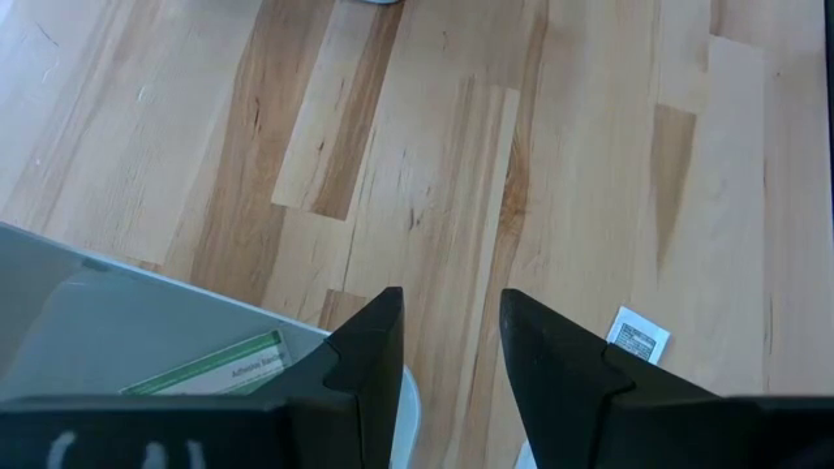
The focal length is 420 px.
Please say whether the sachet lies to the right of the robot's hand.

yes

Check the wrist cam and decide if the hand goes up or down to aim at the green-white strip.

down

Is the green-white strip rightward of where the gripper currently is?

no

